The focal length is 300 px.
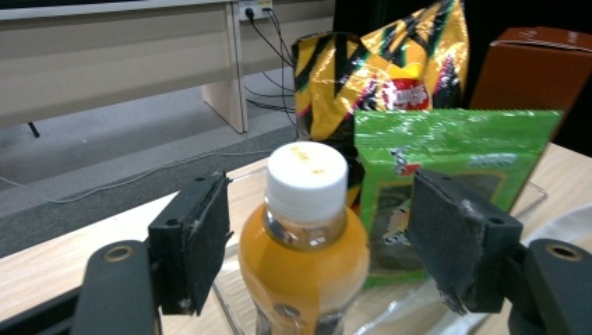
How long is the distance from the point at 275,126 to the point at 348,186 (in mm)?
1571

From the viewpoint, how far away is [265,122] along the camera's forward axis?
1809 mm

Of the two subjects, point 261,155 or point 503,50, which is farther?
point 261,155

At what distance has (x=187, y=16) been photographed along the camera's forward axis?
4.054 ft

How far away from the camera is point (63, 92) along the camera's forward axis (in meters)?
1.12

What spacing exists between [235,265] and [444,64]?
0.24 meters

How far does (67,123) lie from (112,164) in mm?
570

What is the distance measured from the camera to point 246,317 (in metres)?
0.24

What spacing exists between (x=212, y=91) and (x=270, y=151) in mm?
569

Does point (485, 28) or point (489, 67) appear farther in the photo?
point (485, 28)

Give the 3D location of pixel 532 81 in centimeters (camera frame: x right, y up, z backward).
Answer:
(13.7, 5.0, -17.4)

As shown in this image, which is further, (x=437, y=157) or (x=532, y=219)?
(x=532, y=219)

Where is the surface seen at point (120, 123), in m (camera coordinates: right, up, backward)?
(-1.016, 0.255, -1.748)

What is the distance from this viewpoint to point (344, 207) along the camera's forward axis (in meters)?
0.12

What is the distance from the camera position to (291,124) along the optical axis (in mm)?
1786

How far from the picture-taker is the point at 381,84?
7.68 inches

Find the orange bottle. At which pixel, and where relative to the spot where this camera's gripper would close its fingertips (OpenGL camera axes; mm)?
[305,244], offset (-6, -22, -2)

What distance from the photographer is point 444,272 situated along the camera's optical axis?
0.272ft
